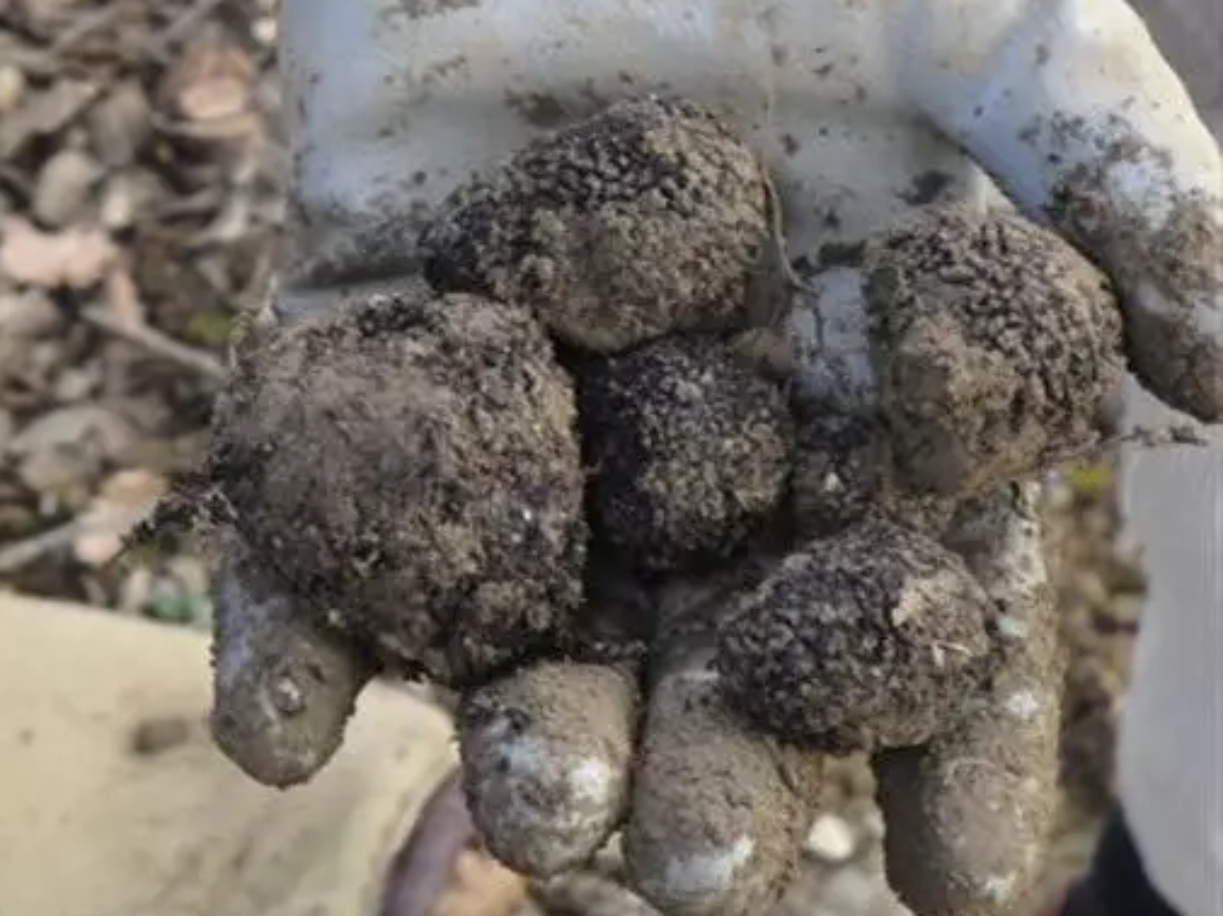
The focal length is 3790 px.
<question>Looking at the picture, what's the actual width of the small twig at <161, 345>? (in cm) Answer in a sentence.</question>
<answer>From the image, the width of the small twig at <161, 345> is estimated at 0.4 cm.</answer>
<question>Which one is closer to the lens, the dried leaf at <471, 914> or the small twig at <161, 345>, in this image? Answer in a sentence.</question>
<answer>In the depth comparison of the dried leaf at <471, 914> and the small twig at <161, 345>, the closer one is the dried leaf.</answer>
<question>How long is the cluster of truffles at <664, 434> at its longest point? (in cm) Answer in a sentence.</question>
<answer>In the real world, the longest dimension of the cluster of truffles at <664, 434> is about 9.9 cm.</answer>
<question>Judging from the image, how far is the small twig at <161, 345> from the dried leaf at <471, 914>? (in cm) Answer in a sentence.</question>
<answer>Taking depth into account, the small twig at <161, 345> and the dried leaf at <471, 914> are 15.3 cm apart.</answer>
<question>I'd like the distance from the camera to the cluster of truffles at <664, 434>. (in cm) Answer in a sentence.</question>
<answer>The camera is separated from the cluster of truffles at <664, 434> by 42.6 cm.</answer>
